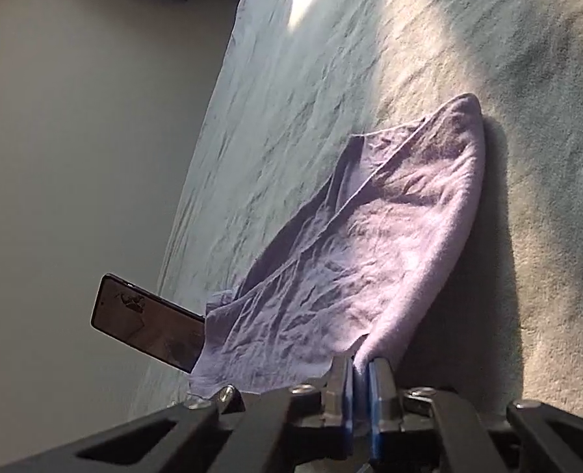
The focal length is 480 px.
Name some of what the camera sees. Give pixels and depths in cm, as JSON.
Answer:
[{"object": "dark phone", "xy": [146, 331], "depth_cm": 55.3}]

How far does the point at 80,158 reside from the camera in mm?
1904

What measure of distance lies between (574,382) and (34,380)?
6.035ft

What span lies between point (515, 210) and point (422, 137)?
7.3 cm

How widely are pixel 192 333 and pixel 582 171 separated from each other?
1.564 feet

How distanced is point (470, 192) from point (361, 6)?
1.104 feet

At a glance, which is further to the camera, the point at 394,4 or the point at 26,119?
the point at 26,119

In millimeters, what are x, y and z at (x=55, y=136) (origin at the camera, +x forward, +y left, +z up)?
(1882, 1026, 427)

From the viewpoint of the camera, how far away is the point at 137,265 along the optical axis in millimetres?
1872

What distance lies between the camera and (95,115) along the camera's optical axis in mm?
1996

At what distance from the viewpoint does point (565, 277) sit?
144 millimetres

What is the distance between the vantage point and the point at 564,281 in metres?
0.14

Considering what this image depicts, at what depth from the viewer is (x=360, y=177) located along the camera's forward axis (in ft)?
1.04

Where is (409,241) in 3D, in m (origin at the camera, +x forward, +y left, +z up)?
(0.233, -0.058, -0.002)

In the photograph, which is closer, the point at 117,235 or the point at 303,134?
the point at 303,134

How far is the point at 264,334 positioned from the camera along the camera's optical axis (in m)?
0.38

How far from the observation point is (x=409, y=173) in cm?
24.5
